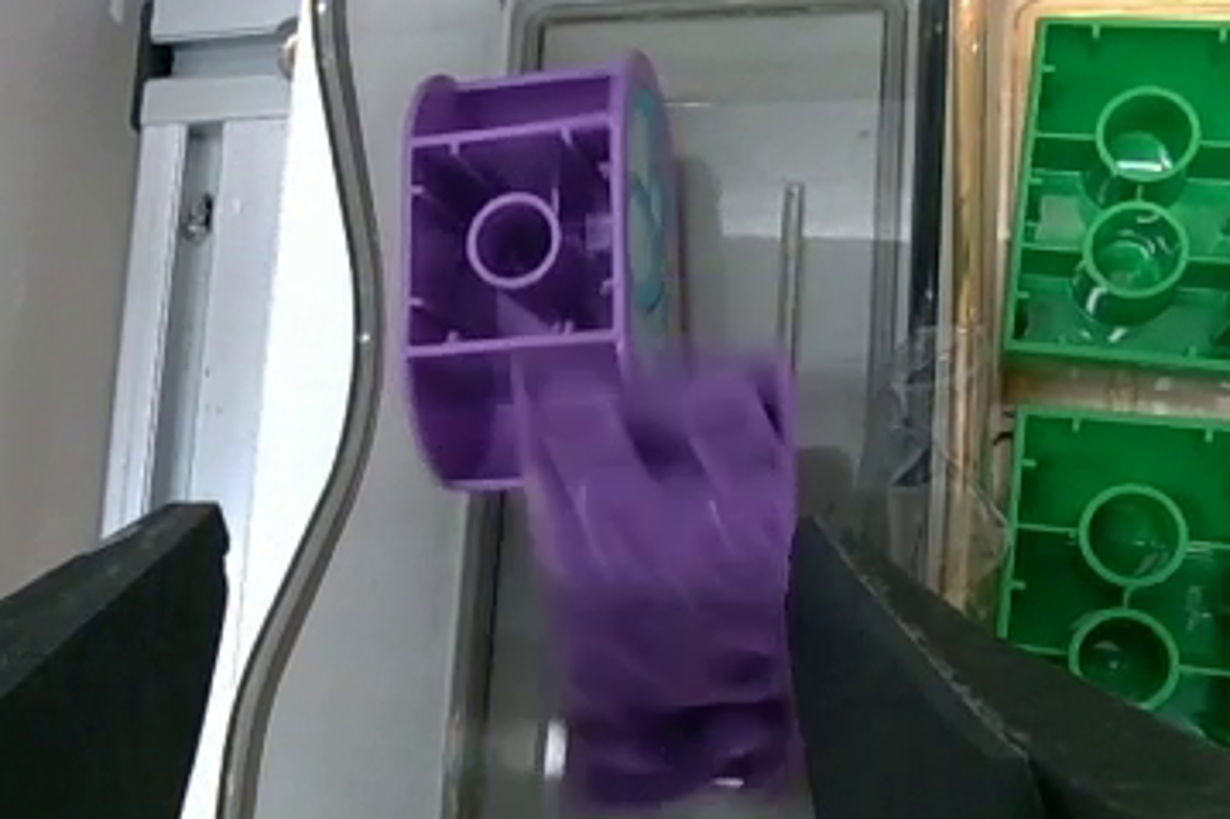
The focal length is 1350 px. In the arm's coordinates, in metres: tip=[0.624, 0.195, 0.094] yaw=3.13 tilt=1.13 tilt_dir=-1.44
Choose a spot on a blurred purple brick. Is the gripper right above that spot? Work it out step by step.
Blurred purple brick: at (659, 580)
Spot straight below the gripper: (558, 575)
Error right in the picture ~ 0.013 m
Error up in the picture ~ -0.002 m
Picture right, in the arm's axes = (cos(yaw), sin(yaw)) = (cos(3.13), sin(3.13)) = (-1.000, 0.012)
Picture up, in the arm's axes = (-sin(yaw), cos(yaw)) = (-0.012, -1.000)
Move = error right * picture right + error up * picture up = 0.013 * (-1.000, 0.012) + (-0.002) * (-0.012, -1.000) = (-0.013, 0.002) m
Goal = tip + move = (0.624, 0.195) + (-0.013, 0.002) = (0.611, 0.197) m
Length of the move = sqrt((-0.013)**2 + 0.002**2) = 0.013 m
Lined up (within 0.02 m)? 0.013 < 0.02, so yes
